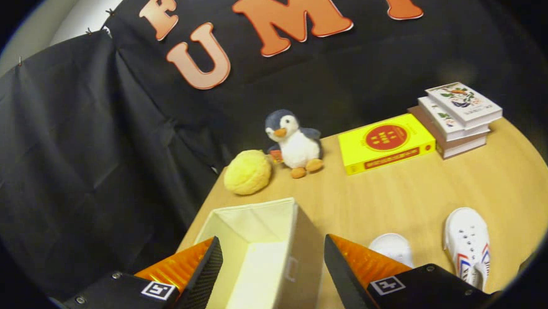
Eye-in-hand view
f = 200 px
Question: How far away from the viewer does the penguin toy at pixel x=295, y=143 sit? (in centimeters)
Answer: roughly 59.6cm

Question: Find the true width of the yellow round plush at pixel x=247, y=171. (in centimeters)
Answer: roughly 15.7cm

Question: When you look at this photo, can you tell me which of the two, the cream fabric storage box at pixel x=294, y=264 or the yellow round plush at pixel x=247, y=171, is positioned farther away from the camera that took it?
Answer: the yellow round plush

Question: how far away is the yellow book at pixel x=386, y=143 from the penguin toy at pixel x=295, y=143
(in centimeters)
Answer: roughly 26.5cm

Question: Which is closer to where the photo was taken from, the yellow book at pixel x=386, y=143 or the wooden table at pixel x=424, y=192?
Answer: the wooden table

